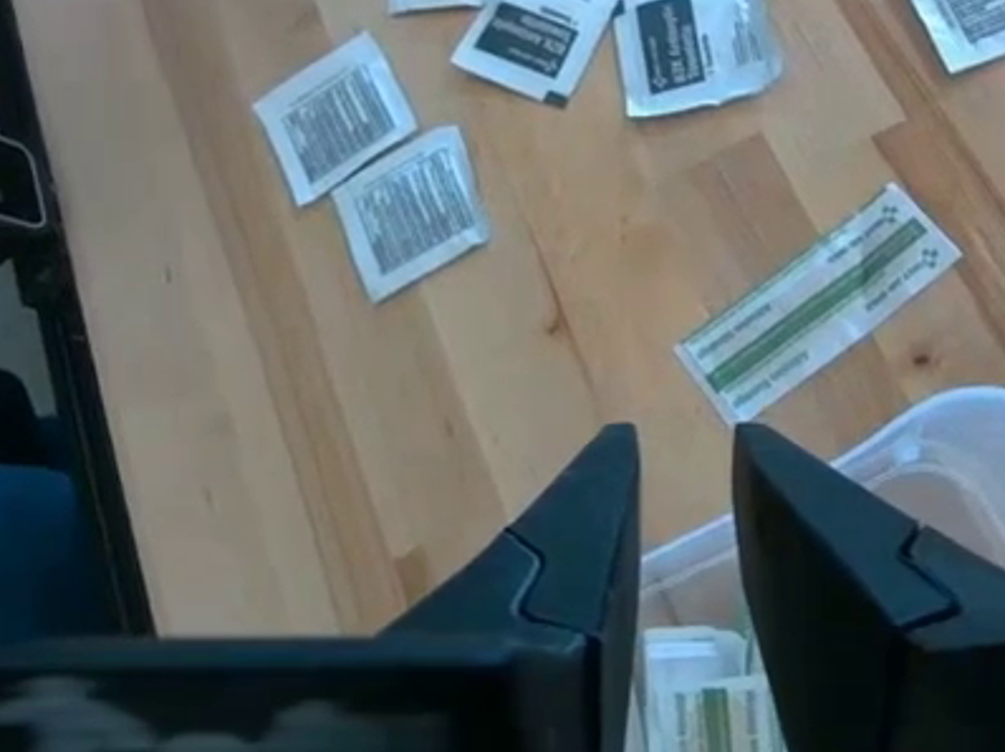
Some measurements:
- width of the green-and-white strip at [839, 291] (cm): 3.3
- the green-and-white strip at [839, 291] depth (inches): 10.4
